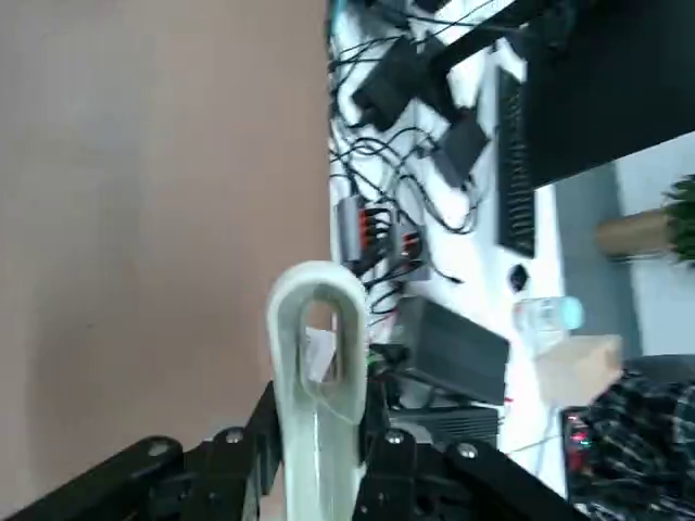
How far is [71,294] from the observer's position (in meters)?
0.410

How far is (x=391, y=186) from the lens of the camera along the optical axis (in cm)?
71.8

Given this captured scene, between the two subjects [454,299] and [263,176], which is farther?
[454,299]

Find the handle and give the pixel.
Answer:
(317,359)

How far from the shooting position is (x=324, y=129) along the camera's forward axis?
63.7cm

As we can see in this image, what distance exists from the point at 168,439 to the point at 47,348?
0.373m

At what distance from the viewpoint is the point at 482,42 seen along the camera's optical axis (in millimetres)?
738

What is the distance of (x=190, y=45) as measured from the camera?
1.717 feet

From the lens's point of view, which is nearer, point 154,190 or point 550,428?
point 154,190

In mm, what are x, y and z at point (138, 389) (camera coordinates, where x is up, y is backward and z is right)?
(-127, -435, -219)

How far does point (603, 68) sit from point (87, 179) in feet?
2.302

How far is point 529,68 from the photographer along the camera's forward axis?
739 millimetres

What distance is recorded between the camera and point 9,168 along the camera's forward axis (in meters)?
0.395

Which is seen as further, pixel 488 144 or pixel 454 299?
pixel 488 144

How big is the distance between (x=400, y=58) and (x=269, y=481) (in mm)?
761

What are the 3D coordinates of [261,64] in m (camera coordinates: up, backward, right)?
(0.282, -0.584, -0.123)

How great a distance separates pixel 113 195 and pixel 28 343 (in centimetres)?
16.5

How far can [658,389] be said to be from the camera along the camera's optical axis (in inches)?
54.16
